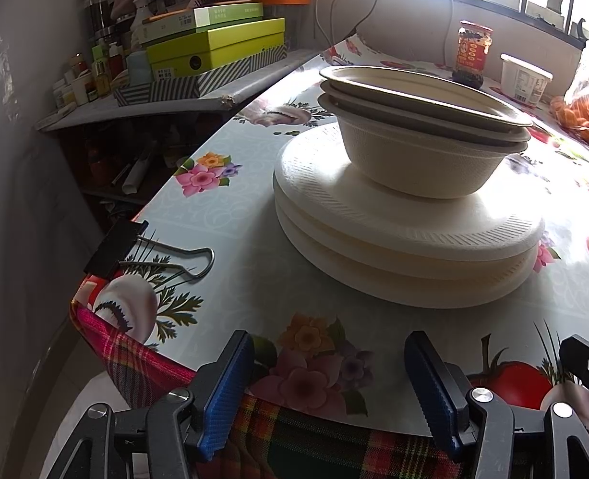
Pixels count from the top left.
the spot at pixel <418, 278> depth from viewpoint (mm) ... 118
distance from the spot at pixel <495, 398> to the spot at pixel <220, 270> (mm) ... 140
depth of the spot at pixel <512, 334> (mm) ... 112
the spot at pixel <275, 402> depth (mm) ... 105
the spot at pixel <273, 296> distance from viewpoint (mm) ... 143
